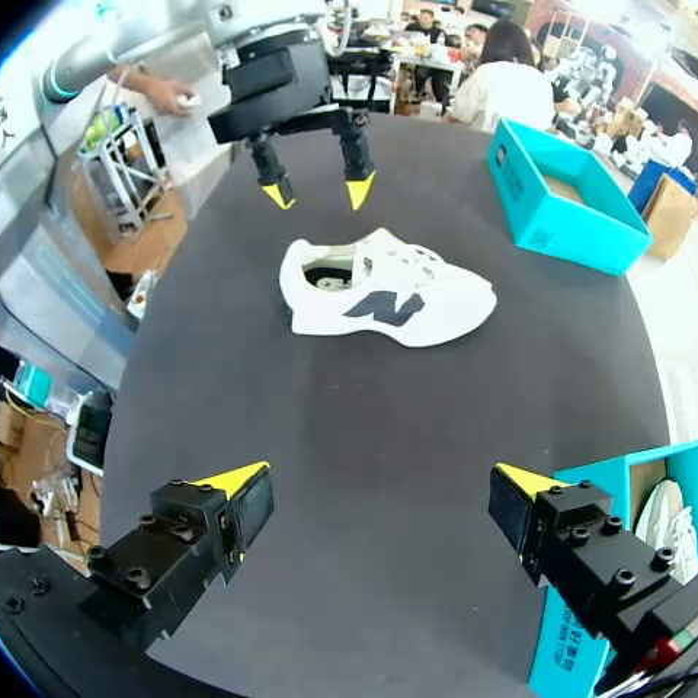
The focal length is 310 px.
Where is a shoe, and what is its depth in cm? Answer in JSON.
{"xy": [388, 287], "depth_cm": 33.7}
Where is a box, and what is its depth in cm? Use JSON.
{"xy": [599, 233], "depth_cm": 44.1}
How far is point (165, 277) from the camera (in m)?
0.43
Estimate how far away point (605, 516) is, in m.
0.06
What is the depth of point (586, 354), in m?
0.44
